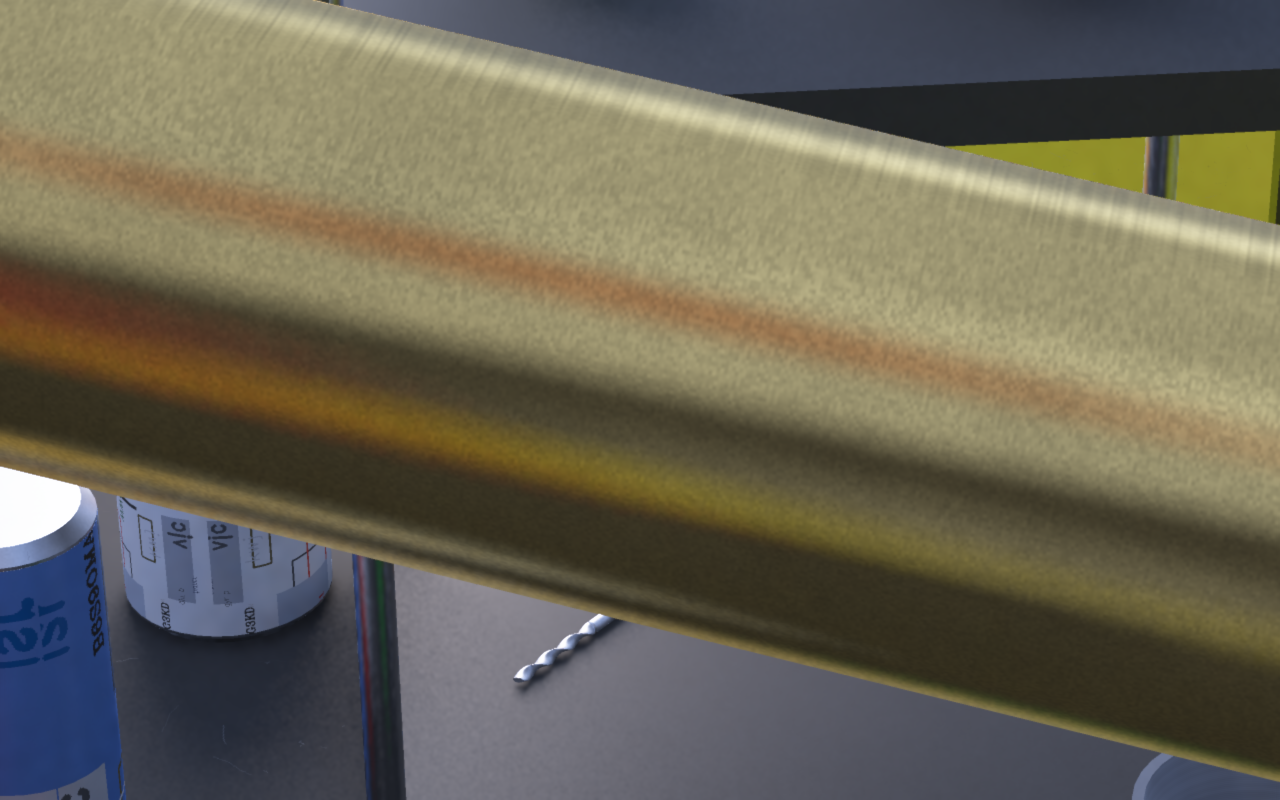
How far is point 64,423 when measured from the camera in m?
0.469

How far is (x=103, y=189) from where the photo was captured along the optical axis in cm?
45.7

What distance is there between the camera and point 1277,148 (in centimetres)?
316.7

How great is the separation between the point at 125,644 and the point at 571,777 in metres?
0.172

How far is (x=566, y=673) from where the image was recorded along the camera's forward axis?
1.162 m

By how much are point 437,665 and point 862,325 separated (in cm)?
72.7

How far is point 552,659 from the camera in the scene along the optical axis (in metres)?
1.165

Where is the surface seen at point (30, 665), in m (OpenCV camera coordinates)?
(-0.162, 0.071, 1.024)

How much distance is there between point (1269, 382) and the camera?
0.447 metres

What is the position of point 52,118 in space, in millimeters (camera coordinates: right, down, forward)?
(-70, -34, 459)

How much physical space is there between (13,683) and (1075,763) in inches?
12.18

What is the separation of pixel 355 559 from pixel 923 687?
0.517m

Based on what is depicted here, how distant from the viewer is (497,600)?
119.7 cm

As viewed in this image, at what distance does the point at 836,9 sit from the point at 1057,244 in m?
0.517

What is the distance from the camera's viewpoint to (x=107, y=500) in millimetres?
1283

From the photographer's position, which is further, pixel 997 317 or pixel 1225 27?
pixel 1225 27

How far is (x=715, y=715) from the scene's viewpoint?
1.142 m

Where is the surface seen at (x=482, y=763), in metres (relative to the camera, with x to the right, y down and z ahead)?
(-0.046, 0.106, 1.122)

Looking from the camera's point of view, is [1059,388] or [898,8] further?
[898,8]

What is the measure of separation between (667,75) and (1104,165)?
2.527m

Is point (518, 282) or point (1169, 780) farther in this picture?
point (1169, 780)
